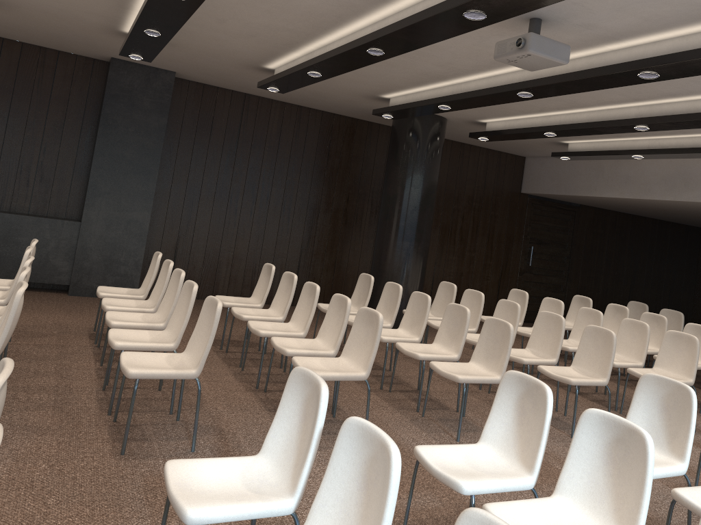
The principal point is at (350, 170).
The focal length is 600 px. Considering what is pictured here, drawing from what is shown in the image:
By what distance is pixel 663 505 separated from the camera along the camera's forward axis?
3.95 meters

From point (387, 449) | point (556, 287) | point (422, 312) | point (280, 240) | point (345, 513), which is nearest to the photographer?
point (387, 449)

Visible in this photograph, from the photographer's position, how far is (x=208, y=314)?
13.4 feet

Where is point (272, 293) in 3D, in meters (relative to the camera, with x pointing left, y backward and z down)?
(1.21, -9.32, 1.92)

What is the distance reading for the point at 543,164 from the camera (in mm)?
11090

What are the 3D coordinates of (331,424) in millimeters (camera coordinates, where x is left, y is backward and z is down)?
(142, -4522, 1919)

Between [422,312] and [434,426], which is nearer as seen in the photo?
[434,426]

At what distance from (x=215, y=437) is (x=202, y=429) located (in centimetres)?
15

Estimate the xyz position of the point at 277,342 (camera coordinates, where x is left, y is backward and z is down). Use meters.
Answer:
(0.59, -4.89, 1.41)

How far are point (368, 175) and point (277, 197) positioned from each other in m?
1.64

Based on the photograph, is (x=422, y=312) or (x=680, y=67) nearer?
(x=680, y=67)

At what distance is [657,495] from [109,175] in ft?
22.5

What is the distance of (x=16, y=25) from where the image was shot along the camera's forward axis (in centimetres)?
693

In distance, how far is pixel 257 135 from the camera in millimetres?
9211

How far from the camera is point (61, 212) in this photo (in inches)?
316

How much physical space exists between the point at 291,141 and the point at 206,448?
20.0ft

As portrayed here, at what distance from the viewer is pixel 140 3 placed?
5.34 m

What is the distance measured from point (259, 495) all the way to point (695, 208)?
9122mm

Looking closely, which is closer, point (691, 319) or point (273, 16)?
point (273, 16)

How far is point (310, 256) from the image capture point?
959cm

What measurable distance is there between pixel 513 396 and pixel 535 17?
255cm

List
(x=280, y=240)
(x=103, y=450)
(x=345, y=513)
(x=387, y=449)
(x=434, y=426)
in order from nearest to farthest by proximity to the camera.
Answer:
(x=387, y=449) < (x=345, y=513) < (x=103, y=450) < (x=434, y=426) < (x=280, y=240)

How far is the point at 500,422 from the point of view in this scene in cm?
319
